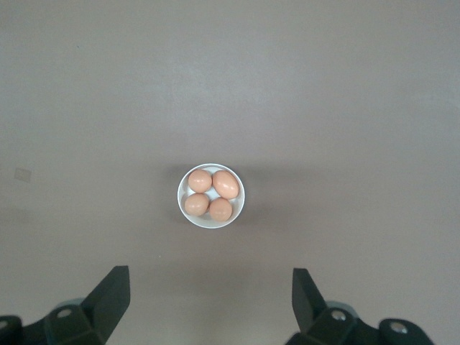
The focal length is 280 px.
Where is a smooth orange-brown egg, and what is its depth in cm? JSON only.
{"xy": [197, 203], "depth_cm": 49.0}
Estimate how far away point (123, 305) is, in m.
0.14
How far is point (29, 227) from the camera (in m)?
0.54
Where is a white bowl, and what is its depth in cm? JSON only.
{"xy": [203, 221], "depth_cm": 50.8}
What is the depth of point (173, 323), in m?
0.59
